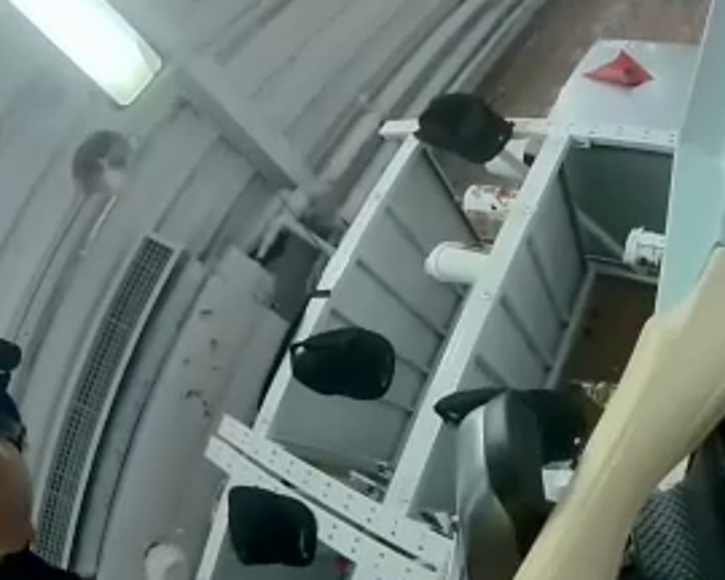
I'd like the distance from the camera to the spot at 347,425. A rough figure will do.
125cm

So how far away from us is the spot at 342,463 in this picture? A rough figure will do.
124cm

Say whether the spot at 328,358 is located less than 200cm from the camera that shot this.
Yep

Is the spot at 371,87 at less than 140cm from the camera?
Nope

